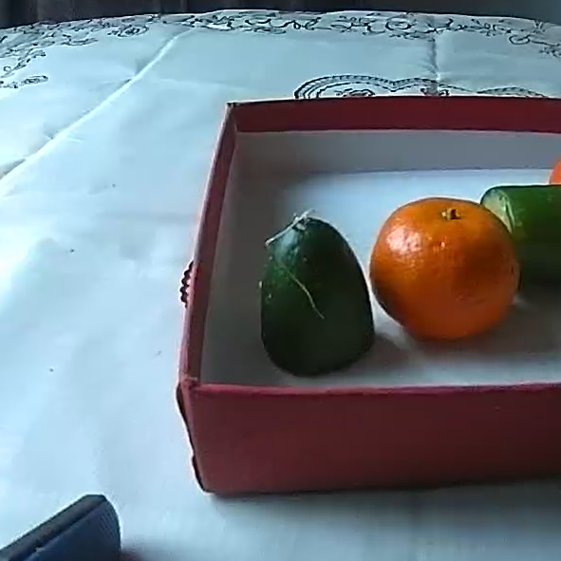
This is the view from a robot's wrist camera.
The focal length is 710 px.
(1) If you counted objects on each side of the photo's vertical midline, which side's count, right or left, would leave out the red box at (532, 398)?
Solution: left
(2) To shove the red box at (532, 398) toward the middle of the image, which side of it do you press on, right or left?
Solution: right
